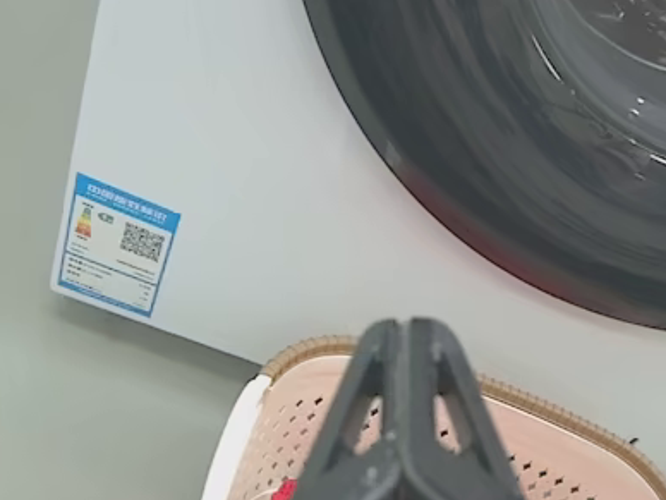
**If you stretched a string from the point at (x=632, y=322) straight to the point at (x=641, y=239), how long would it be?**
approx. 5.7 cm

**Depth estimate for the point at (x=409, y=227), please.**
approx. 52.6 cm

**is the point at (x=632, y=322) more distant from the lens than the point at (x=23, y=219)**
no

